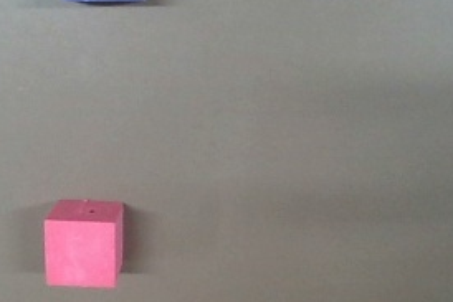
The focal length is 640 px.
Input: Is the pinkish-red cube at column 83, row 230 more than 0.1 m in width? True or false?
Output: false
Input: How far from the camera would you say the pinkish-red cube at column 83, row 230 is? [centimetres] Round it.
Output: 54 cm
